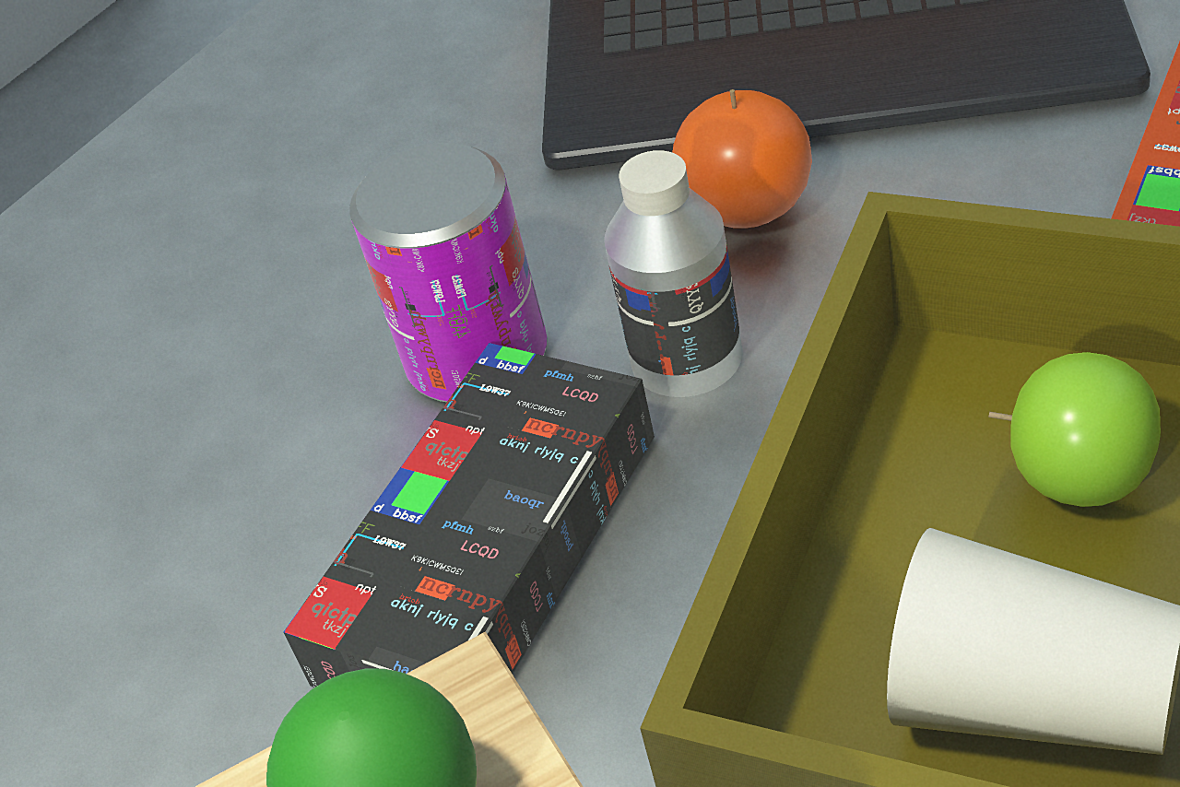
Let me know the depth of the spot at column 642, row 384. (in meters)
around 0.773m

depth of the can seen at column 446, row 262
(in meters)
around 0.768m

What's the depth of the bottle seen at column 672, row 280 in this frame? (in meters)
around 0.762m

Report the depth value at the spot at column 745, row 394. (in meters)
around 0.809m

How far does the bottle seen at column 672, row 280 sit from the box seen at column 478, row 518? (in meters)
around 0.139m

